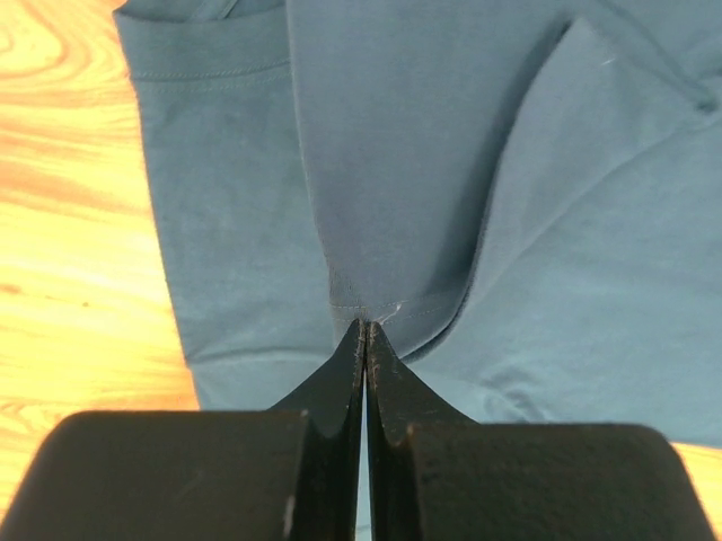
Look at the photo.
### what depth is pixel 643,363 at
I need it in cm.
Close to 28.9 cm.

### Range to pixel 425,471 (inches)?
I'd estimate 1.2 in.

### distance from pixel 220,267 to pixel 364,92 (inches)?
Estimated: 4.6 in.

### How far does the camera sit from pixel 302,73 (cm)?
Maybe 20.1 cm.

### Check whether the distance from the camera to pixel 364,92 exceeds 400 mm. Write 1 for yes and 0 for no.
0

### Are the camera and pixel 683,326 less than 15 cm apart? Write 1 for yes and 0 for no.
0

